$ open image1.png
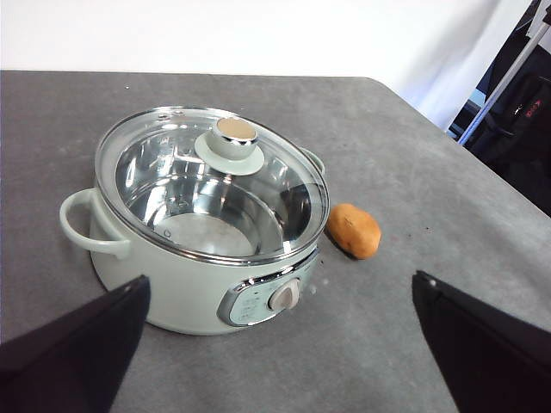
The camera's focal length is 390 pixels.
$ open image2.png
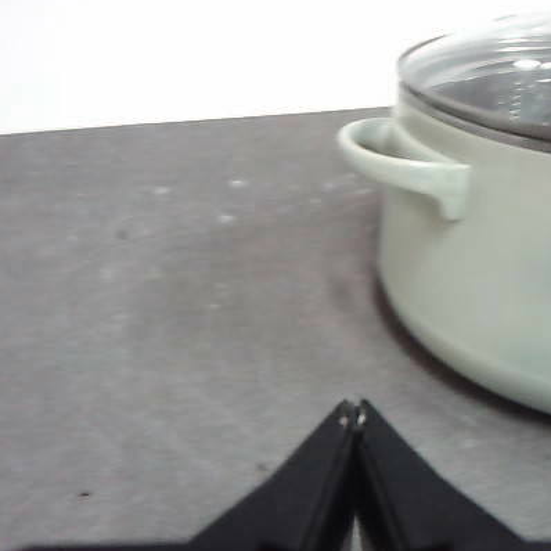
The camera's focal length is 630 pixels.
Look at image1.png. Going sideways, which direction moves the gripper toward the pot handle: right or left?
left
